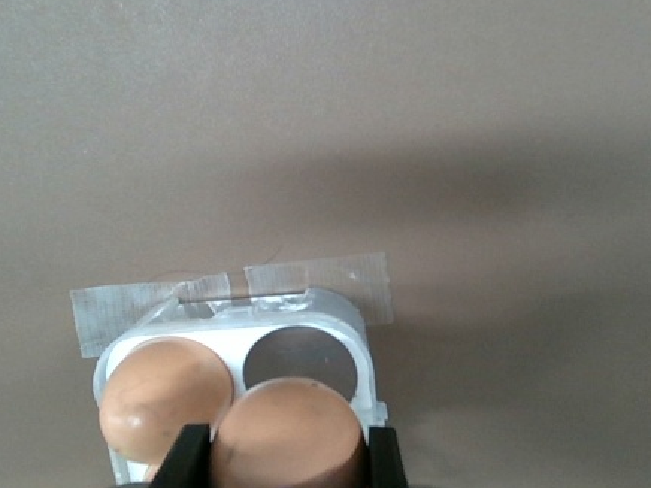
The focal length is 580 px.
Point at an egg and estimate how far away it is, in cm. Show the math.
Pixel: (170, 384)
Edges: (103, 436), (217, 357)
Size in pixels = sqrt((217 - 103)^2 + (436 - 357)^2) = 139 px
Physical size ≈ 4.6 cm
Depth = focal length * physical size / size in pixels = 580 * 4.6 / 139 = 19.2 cm
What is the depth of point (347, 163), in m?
0.222
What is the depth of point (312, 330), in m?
0.209
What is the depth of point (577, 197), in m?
0.222
